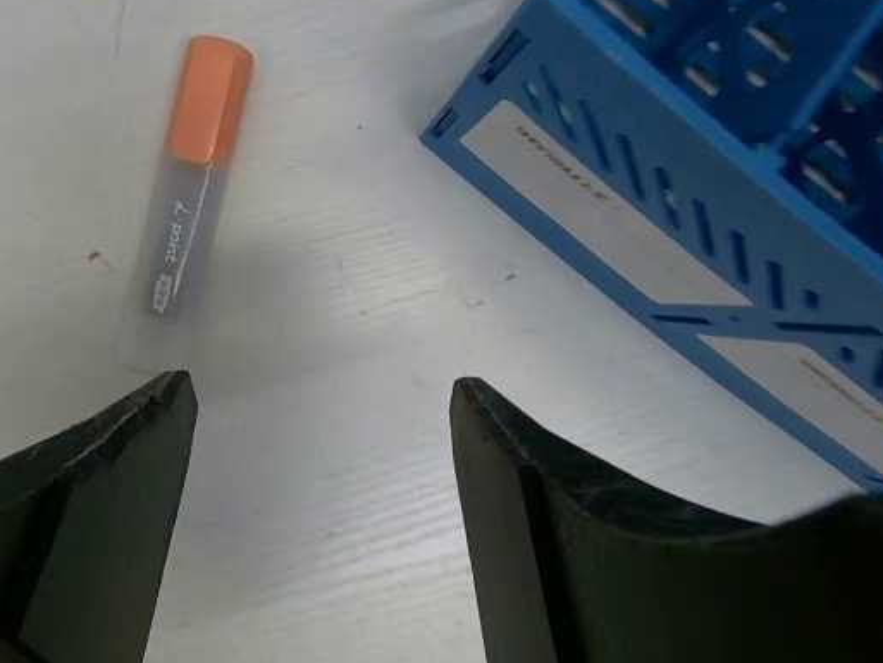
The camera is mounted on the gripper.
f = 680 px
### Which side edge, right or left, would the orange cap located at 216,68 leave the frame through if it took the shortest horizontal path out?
left

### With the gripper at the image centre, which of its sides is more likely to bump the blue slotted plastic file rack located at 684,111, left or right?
right

